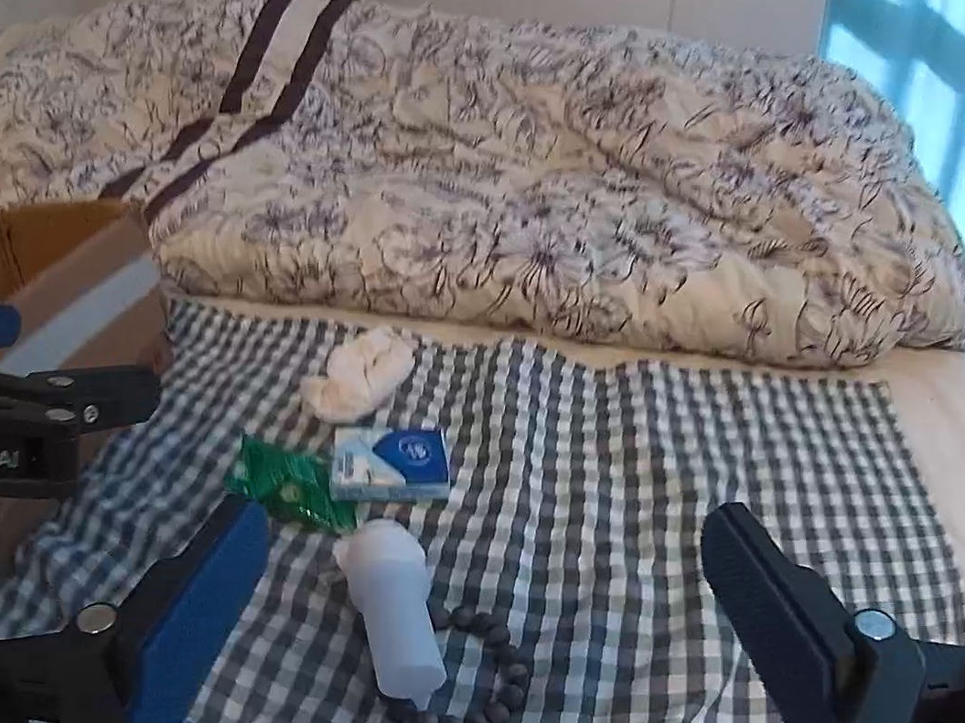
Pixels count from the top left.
**Which side of the green packet seen at <286, 483> would you tap to send it toward the middle of the picture, left or right?**
left

**A vertical line starts at the photo's centre and slides sideways. To reach a side edge without ever crossing the green packet seen at <286, 483>, which way should it slide, right or left?**
right

